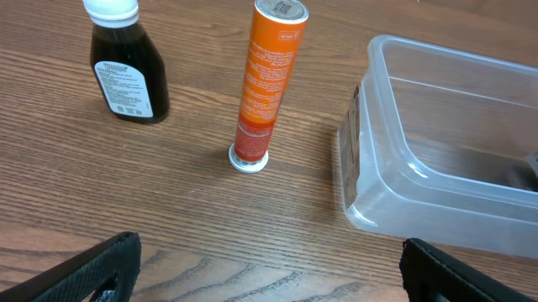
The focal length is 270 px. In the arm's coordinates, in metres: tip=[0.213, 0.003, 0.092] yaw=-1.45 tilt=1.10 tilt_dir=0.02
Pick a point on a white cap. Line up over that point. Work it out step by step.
White cap: pixel (113, 13)
Where the gripper would land: (237, 295)
Error right in the image ≈ -0.095 m
Error up in the image ≈ 0.134 m
Image right, in the arm's axes = (cos(yaw), sin(yaw)) = (cos(-1.45), sin(-1.45)) = (0.121, -0.993)
Image up, in the arm's axes = (-sin(yaw), cos(yaw)) = (0.993, 0.121)
Move = error right · image right + error up · image up = -0.095 · (0.121, -0.993) + 0.134 · (0.993, 0.121) = (0.122, 0.111) m
Target = tip + move = (0.213, 0.003) + (0.122, 0.111) = (0.335, 0.114) m
Distance to move = √(0.122² + 0.111²) = 0.165 m
Lined up before moving (within 0.02 m)? 0.165 ≥ 0.02, so no
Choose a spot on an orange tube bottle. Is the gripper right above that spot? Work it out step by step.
Orange tube bottle: pixel (281, 15)
Where the gripper would land: (237, 295)
Error right in the image ≈ 0.000 m
Error up in the image ≈ 0.099 m
Image right, in the arm's axes = (cos(yaw), sin(yaw)) = (cos(-1.45), sin(-1.45)) = (0.121, -0.993)
Image up, in the arm's axes = (-sin(yaw), cos(yaw)) = (0.993, 0.121)
Move = error right · image right + error up · image up = 0.000 · (0.121, -0.993) + 0.099 · (0.993, 0.121) = (0.098, 0.012) m
Target = tip + move = (0.213, 0.003) + (0.098, 0.012) = (0.311, 0.015) m
Distance to move = √(0.098² + 0.012²) = 0.099 m
Lined up (within 0.02 m)? 0.099 ≥ 0.02, so no
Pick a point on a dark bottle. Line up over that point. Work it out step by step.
Dark bottle: pixel (126, 61)
Where the gripper would land: (237, 295)
Error right in the image ≈ -0.094 m
Error up in the image ≈ 0.131 m
Image right, in the arm's axes = (cos(yaw), sin(yaw)) = (cos(-1.45), sin(-1.45)) = (0.121, -0.993)
Image up, in the arm's axes = (-sin(yaw), cos(yaw)) = (0.993, 0.121)
Move = error right · image right + error up · image up = -0.094 · (0.121, -0.993) + 0.131 · (0.993, 0.121) = (0.119, 0.109) m
Target = tip + move = (0.213, 0.003) + (0.119, 0.109) = (0.332, 0.112) m
Distance to move = √(0.119² + 0.109²) = 0.161 m
Lined up before moving (within 0.02 m)? 0.161 ≥ 0.02, so no
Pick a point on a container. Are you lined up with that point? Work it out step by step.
Container: pixel (438, 137)
Where the gripper would land: (237, 295)
Error right in the image ≈ 0.213 m
Error up in the image ≈ 0.164 m
Image right, in the arm's axes = (cos(yaw), sin(yaw)) = (cos(-1.45), sin(-1.45)) = (0.121, -0.993)
Image up, in the arm's axes = (-sin(yaw), cos(yaw)) = (0.993, 0.121)
Move = error right · image right + error up · image up = 0.213 · (0.121, -0.993) + 0.164 · (0.993, 0.121) = (0.189, -0.192) m
Target = tip + move = (0.213, 0.003) + (0.189, -0.192) = (0.402, -0.189) m
Distance to move = √(0.189² + (-0.192)²) = 0.269 m
Lined up (within 0.02 m)? 0.269 ≥ 0.02, so no
